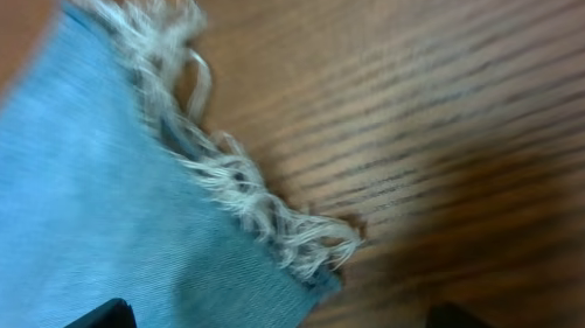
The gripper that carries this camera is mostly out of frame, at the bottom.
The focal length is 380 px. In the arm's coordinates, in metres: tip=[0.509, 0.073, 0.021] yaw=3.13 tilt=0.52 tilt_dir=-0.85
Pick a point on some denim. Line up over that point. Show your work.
Denim: pixel (76, 222)
Where the gripper would land: (311, 286)
Gap right in the image ≈ -0.100 m
Gap up in the image ≈ 0.015 m
Image right, in the arm's axes = (cos(yaw), sin(yaw)) = (cos(3.13), sin(3.13)) = (-1.000, 0.012)
Image up, in the arm's axes = (-sin(yaw), cos(yaw)) = (-0.012, -1.000)
Move = gap right * image right + gap up * image up = -0.100 * (-1.000, 0.012) + 0.015 * (-0.012, -1.000) = (0.100, -0.016) m
Goal = tip + move = (0.509, 0.073) + (0.100, -0.016) = (0.609, 0.057) m
Distance to move = sqrt(0.100^2 + (-0.016)^2) = 0.101 m
Already lined up (within 0.02 m)? 0.101 >= 0.02, so no
